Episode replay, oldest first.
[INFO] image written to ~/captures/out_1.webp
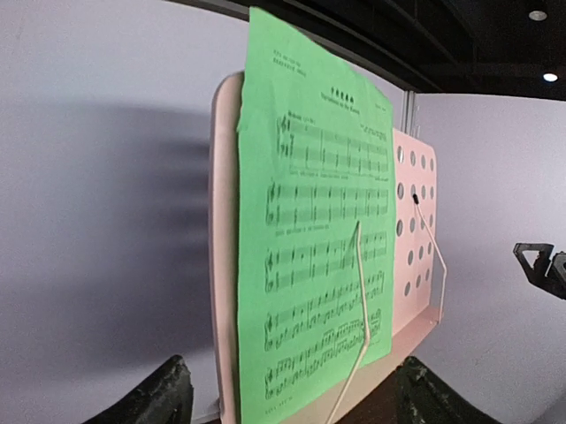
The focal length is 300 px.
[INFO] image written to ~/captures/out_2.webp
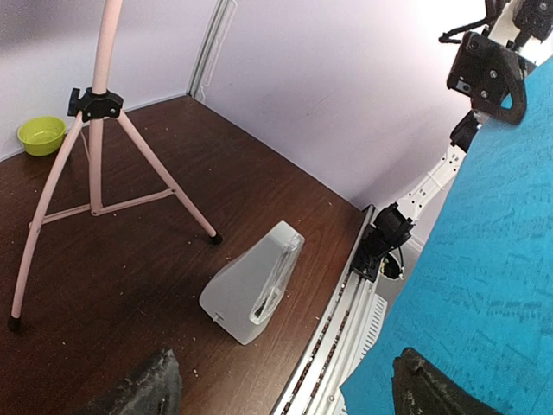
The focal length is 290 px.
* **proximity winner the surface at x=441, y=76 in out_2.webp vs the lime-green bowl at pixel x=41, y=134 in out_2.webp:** The lime-green bowl at pixel x=41, y=134 in out_2.webp
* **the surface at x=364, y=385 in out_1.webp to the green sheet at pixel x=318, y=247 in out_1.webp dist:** 157 millimeters
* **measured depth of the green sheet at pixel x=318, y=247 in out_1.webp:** 220 millimeters
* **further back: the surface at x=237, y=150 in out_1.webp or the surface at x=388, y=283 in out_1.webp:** The surface at x=388, y=283 in out_1.webp
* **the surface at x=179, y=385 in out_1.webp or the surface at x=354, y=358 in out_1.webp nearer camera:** The surface at x=179, y=385 in out_1.webp
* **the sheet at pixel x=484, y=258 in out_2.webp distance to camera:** 136 millimeters
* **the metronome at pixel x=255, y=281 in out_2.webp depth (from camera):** 357 millimeters
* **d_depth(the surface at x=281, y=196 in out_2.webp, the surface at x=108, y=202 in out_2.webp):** 237 millimeters
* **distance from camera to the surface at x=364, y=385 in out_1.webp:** 258 millimeters
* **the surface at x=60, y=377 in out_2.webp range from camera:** 261 millimeters
